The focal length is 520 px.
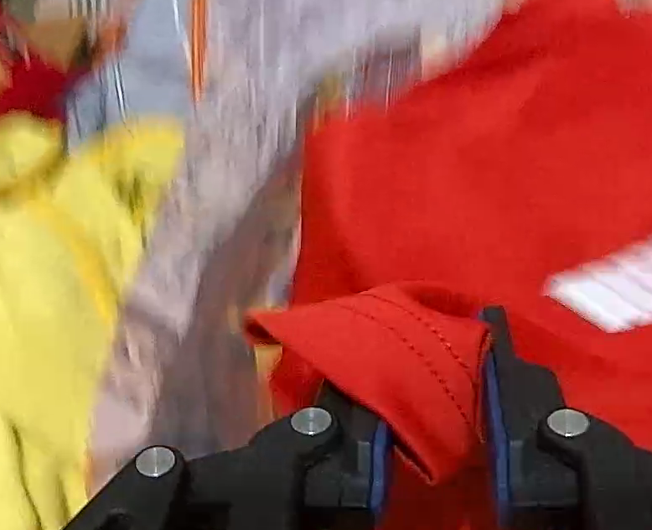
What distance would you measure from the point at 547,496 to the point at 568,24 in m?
0.334

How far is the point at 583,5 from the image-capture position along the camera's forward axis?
0.962 feet

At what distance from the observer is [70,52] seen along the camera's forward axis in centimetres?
59.1

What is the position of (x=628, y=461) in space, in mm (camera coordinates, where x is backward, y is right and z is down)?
(-64, 43, 31)

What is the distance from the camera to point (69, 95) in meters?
0.479

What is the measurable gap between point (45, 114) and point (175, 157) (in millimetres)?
186

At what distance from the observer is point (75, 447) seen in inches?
9.01

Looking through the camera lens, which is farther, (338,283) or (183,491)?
(338,283)

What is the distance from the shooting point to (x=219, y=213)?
33.4 centimetres

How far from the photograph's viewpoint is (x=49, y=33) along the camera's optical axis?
61.2 centimetres

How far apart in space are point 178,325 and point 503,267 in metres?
0.174

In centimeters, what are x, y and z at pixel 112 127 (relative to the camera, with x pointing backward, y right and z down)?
(-40.7, -18.9, -10.9)

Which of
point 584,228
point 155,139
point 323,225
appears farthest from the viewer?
point 155,139

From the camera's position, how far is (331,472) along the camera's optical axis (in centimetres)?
7.7

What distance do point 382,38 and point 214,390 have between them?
12.27 inches

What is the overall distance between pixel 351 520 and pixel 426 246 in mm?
191

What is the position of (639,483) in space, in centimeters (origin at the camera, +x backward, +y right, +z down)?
(-5.9, 4.2, 3.3)

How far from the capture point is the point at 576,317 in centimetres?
20.3

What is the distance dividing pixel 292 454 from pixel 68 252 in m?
0.272

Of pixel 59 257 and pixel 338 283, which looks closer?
pixel 338 283

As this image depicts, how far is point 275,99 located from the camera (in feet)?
1.336

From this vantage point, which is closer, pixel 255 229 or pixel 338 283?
pixel 338 283

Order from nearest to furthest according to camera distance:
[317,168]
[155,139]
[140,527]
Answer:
[140,527] → [317,168] → [155,139]
